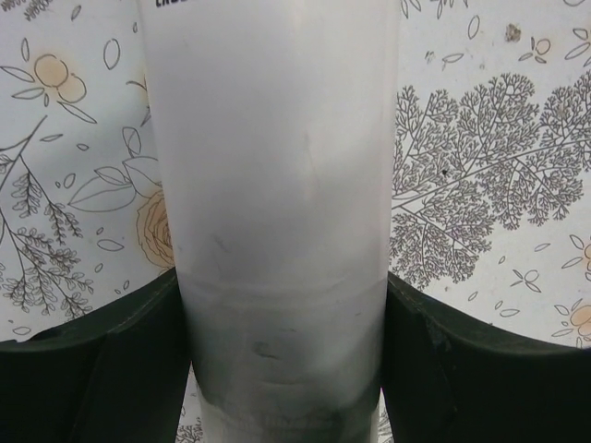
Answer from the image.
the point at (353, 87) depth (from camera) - 3 in.
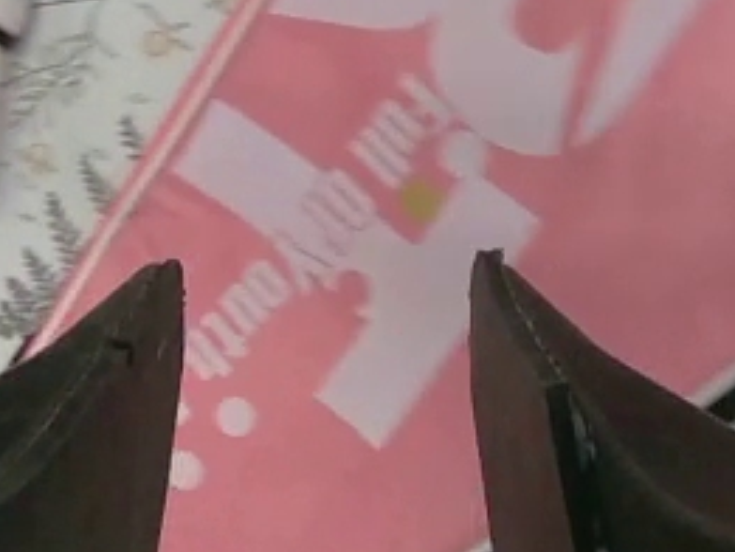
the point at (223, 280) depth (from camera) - 13 in.
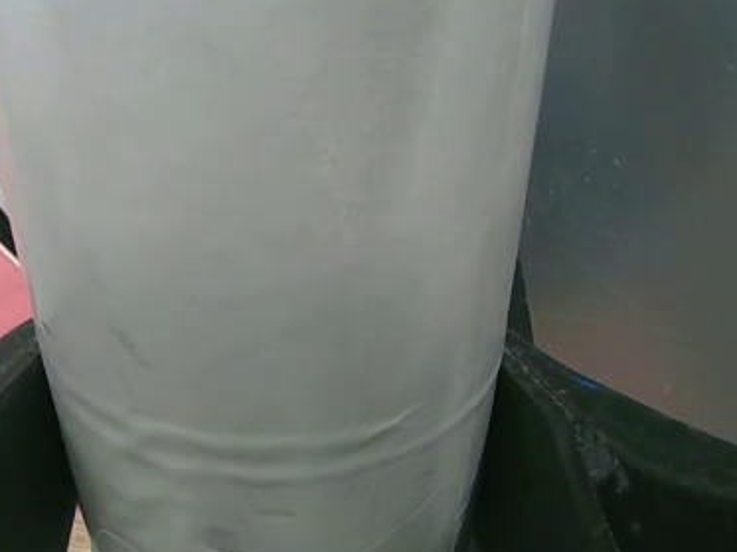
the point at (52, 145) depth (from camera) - 3 in.
